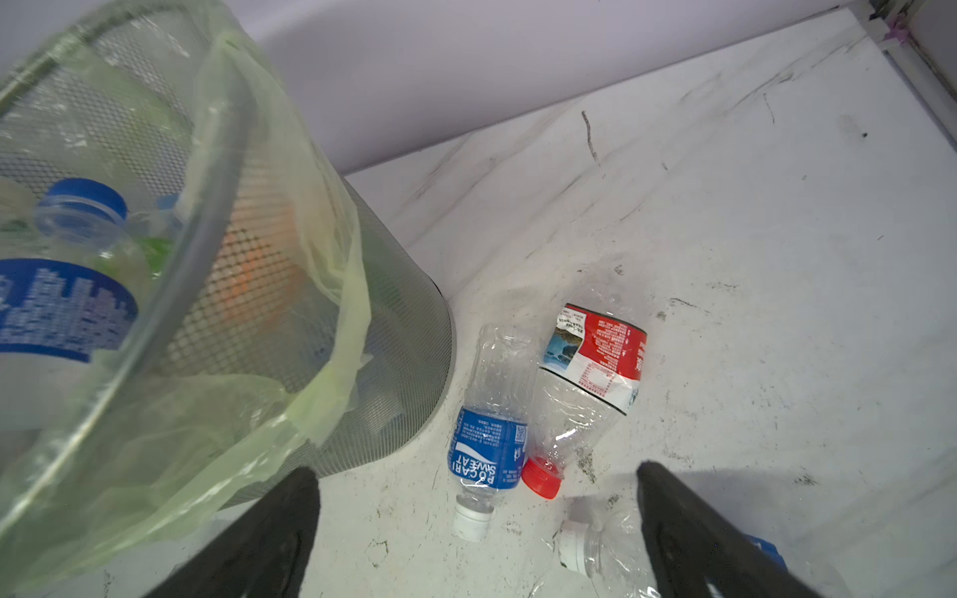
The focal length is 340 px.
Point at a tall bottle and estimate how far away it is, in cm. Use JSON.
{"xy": [486, 451], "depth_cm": 26.6}
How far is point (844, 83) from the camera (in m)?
0.33
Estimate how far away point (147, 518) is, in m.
0.11
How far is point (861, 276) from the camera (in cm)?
27.9
